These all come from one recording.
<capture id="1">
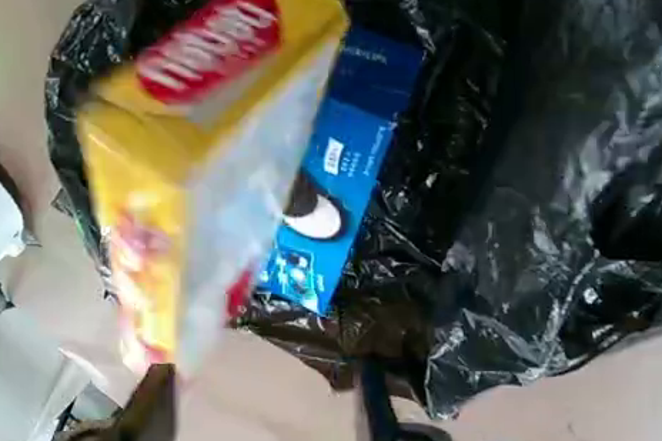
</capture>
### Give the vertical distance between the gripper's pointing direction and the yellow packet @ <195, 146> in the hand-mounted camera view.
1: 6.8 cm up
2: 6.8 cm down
1: 6.8 cm up

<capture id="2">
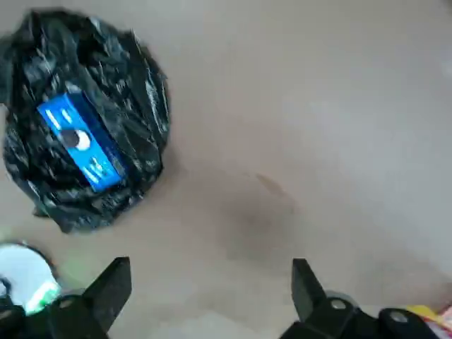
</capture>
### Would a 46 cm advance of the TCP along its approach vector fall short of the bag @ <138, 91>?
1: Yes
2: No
2: No

